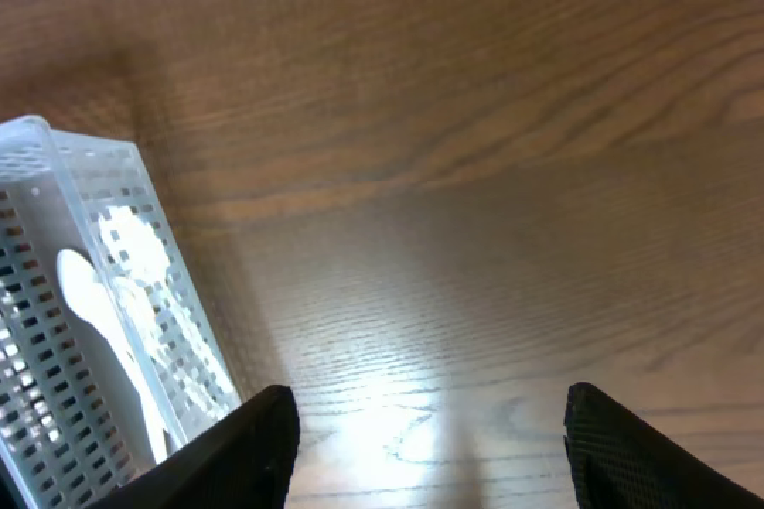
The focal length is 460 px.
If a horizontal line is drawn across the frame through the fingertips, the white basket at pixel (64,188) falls above it.
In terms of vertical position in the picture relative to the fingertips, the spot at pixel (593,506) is further down.
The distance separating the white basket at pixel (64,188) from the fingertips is 10.7 in.
